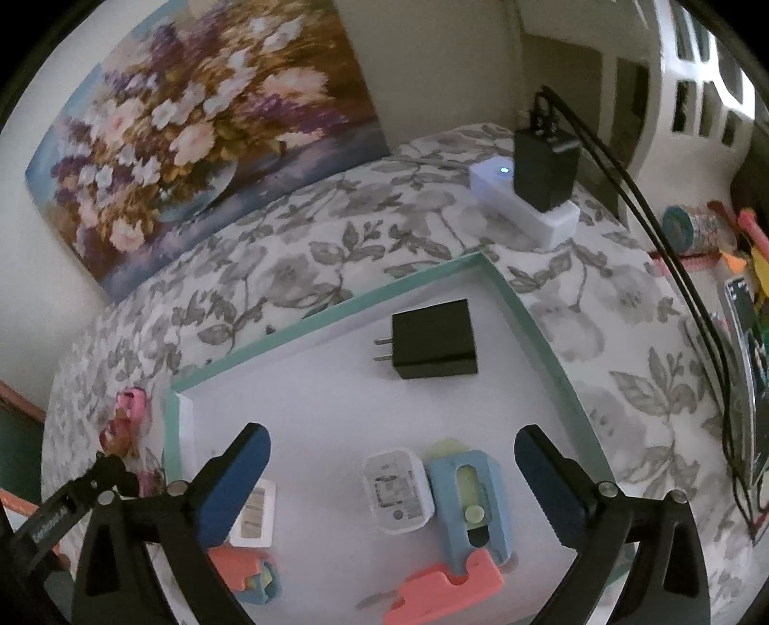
**Question:** Imagine walking toward the camera from a point far beyond both objects along its line of sight. Which would you reach second, the white power strip or the white plug?
**Answer:** The white plug.

**Question:** Using top-left origin pixel coordinates, which of the black charger or the white plug has the minimum vertical coordinate?
**Answer:** The black charger.

**Question:** Raising the minimum range of a depth filter until one of the blue cutter or the white power strip is dropped, which goes first?
**Answer:** The blue cutter.

**Question:** Hauling the white power strip over to the white plug, which side of the white power strip is the trailing side, right or left?
**Answer:** Right.

**Question:** If the white power strip and the white plug were accidentally swapped, on which side of the white power strip would the white plug then be, left or right?
**Answer:** Right.

